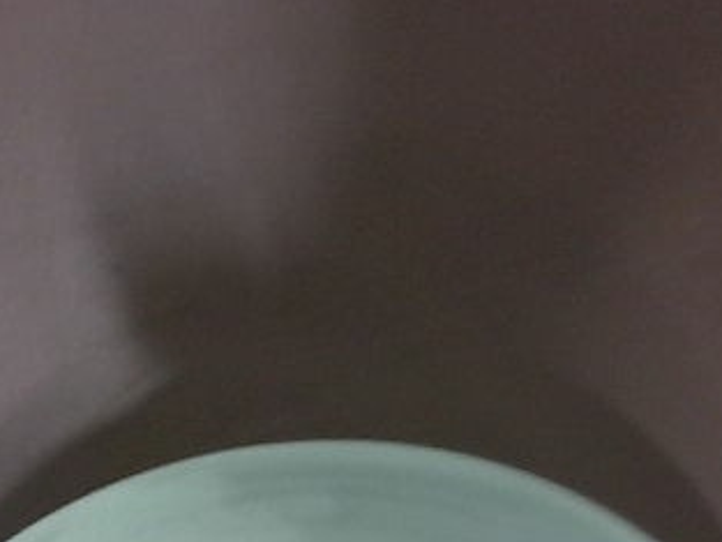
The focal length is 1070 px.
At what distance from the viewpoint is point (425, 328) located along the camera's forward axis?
0.699 ft

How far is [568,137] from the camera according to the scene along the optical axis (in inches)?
8.20

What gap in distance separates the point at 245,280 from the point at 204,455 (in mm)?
37

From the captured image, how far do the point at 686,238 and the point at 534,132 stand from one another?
0.037 meters

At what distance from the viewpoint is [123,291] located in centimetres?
20.6

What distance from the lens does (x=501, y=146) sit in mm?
208

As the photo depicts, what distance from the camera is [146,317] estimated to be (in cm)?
20.8

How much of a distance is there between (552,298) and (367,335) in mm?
37

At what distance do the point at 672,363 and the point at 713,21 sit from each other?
6.5cm

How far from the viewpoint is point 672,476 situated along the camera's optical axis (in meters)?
0.223

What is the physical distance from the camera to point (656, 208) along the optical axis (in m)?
0.212

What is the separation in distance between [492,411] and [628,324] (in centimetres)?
3.2

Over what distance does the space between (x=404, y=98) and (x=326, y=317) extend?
44 millimetres

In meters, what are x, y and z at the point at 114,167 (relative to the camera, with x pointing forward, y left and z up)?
(0.202, 0.047, 0.020)

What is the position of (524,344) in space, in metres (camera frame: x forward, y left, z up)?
(0.215, -0.032, -0.015)

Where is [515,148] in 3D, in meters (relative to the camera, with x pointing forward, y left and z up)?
(0.208, -0.029, 0.023)

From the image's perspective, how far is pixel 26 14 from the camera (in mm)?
196

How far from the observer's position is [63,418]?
0.689 ft
